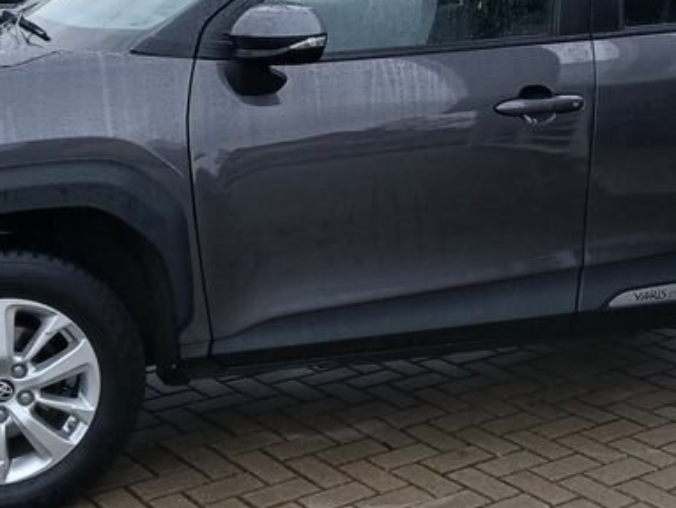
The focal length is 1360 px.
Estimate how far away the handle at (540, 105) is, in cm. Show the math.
Edges: (495, 110), (585, 103)
Physical size ≈ 22.7 cm
Size in pixels = √((585 − 495)² + (110 − 103)²) = 90 px
Depth = focal length × physical size / size in pixels = 1360 × 22.7 / 90 = 343.0 cm
